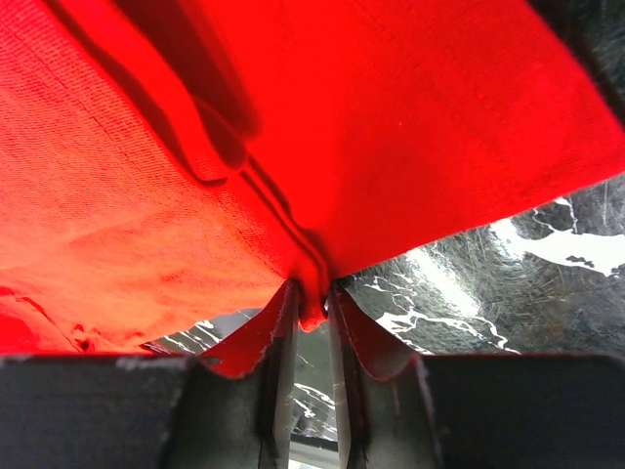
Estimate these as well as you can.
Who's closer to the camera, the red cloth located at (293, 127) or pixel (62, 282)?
The red cloth located at (293, 127)
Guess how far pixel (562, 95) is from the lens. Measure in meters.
0.066m
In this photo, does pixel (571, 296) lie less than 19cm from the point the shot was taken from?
Yes
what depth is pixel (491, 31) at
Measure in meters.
0.063m
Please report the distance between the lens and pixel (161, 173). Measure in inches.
3.8in
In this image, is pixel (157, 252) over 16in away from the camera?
No
